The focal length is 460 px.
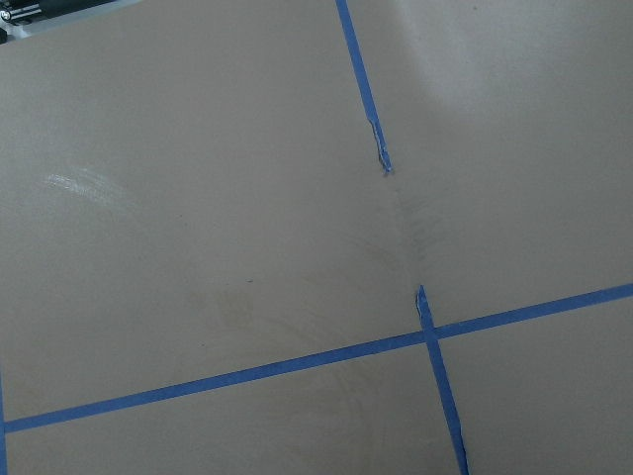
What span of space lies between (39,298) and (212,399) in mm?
199

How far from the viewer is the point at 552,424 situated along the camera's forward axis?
1.188 feet

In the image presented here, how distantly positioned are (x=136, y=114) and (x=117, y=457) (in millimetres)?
325

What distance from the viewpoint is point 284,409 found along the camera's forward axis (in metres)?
0.392

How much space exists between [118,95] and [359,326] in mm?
338

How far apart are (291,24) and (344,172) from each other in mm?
167

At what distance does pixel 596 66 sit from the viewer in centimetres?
41.2

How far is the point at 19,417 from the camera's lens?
1.387 feet

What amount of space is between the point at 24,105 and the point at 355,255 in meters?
0.388

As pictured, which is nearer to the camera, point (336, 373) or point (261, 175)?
point (336, 373)

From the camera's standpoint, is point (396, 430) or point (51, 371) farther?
point (51, 371)

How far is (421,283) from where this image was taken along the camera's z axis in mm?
396

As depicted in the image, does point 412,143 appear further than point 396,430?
Yes

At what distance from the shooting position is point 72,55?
19.35 inches

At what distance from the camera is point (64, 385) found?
42.3 cm

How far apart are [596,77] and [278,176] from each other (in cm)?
30.0

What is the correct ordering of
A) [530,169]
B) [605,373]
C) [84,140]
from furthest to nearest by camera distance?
[84,140] → [530,169] → [605,373]

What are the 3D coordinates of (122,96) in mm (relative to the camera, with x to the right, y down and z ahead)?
(-200, -148, 473)

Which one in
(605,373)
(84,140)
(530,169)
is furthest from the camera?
(84,140)

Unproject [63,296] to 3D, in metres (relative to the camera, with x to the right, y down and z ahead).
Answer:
(-0.242, 0.054, 0.440)

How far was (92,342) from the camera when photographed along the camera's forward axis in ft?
1.401

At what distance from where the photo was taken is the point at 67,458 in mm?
409

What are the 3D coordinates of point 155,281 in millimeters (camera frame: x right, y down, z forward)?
(-151, 39, 430)
